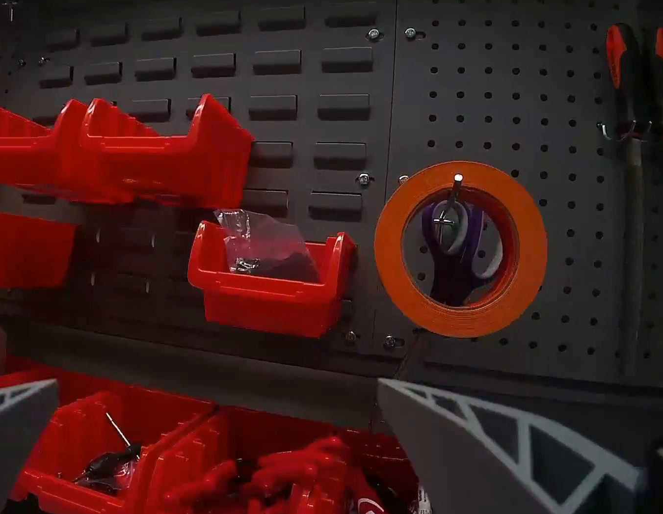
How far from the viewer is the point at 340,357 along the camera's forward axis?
1.535 ft

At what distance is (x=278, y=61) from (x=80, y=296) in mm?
345

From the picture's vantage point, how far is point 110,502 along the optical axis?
0.292m

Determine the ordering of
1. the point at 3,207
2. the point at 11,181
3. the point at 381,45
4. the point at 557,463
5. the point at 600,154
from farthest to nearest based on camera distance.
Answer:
the point at 3,207, the point at 381,45, the point at 600,154, the point at 11,181, the point at 557,463

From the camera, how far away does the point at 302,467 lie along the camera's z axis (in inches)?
11.91

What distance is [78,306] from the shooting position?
505 millimetres

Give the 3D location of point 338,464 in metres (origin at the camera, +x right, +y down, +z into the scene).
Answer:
(0.008, 0.142, 0.329)

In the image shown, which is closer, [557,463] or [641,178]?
[557,463]

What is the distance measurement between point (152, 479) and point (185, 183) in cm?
21.6

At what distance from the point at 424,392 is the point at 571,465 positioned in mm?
32

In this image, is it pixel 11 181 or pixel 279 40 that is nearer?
pixel 11 181

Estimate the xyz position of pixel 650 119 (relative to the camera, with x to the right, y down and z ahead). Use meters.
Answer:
(0.283, -0.118, 0.425)

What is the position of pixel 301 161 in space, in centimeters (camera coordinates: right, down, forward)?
(-2.7, -9.7, 48.9)

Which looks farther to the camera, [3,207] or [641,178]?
[3,207]

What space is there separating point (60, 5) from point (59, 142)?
1.105ft

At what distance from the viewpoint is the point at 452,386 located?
456 millimetres

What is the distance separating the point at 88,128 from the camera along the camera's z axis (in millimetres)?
345

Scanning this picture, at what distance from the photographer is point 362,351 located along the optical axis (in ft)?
1.523

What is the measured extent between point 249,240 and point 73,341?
0.299 metres

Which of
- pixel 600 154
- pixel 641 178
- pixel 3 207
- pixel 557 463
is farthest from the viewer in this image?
pixel 3 207

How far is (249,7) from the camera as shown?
0.511 meters

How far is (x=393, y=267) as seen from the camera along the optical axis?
0.344 meters

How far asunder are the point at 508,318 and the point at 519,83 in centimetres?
25.5
